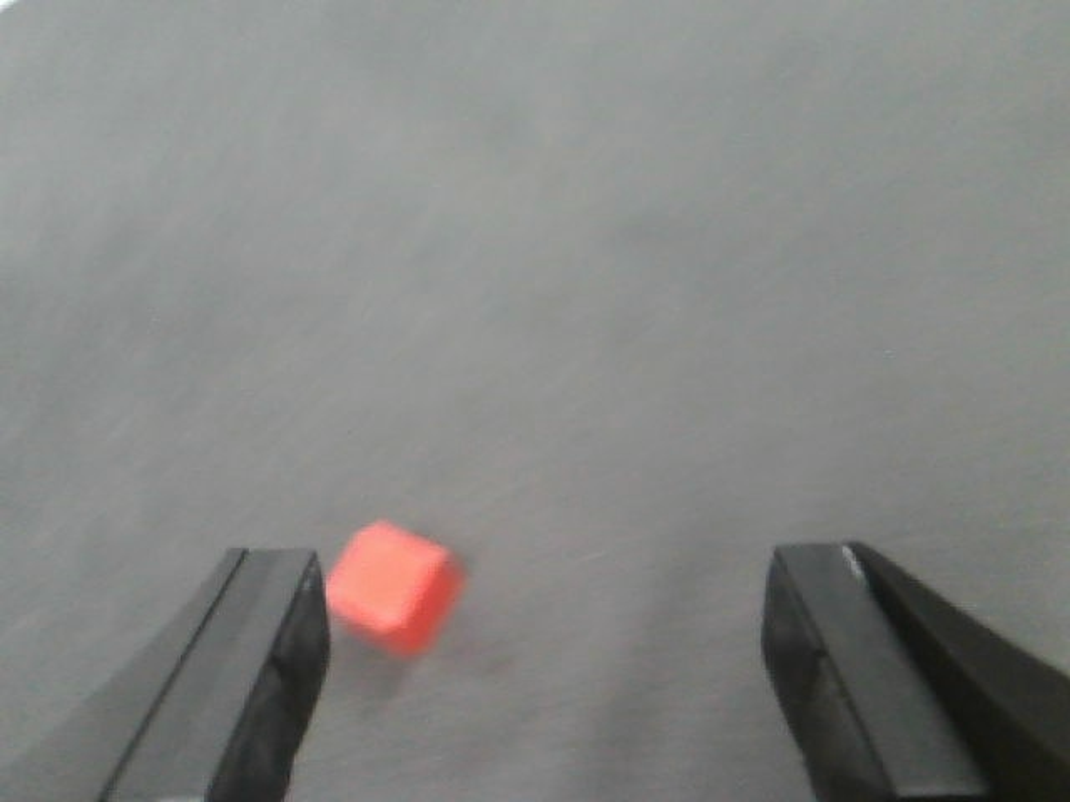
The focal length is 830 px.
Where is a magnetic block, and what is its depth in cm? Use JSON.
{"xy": [395, 583], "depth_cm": 33.0}
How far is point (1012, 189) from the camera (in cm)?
45.0
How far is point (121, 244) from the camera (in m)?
0.53
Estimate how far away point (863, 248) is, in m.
0.44
